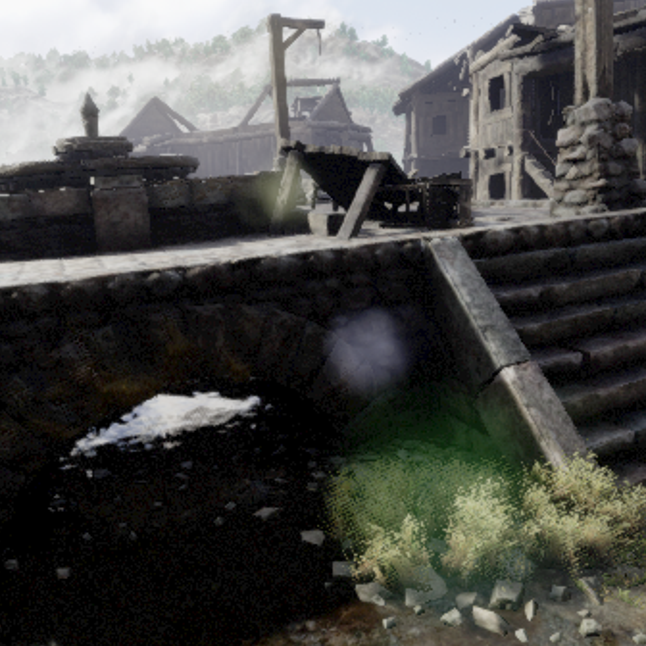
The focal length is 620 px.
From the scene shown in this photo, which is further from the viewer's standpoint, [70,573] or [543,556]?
[70,573]

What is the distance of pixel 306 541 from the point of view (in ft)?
12.5

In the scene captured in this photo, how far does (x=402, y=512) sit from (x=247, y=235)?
4630 mm

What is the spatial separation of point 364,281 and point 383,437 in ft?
4.26

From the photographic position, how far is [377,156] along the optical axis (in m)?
6.70

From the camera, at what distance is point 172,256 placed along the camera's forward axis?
5764 millimetres

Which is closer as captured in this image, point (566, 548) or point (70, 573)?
point (566, 548)

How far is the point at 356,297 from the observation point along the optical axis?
4778mm

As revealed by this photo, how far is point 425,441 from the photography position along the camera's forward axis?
5.09 metres

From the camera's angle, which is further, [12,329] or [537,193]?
[537,193]

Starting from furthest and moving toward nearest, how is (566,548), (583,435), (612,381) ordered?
1. (612,381)
2. (583,435)
3. (566,548)

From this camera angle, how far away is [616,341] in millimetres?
4951

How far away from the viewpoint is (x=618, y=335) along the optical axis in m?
5.11

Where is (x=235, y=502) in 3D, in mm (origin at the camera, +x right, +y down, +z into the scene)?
(-598, 1200, 4356)

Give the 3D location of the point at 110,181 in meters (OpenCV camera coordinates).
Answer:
(-2.29, -1.55, 6.49)

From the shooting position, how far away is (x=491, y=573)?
3.39 meters

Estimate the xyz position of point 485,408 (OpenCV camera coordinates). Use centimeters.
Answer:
(119, 60, 460)

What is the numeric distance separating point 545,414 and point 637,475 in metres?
0.75

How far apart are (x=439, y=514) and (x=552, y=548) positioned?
0.70 meters

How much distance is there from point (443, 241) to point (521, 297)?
2.53 feet

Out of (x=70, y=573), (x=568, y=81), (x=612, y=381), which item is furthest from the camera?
(x=568, y=81)

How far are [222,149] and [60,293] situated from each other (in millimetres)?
34255

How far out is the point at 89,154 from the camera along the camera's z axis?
8.79m
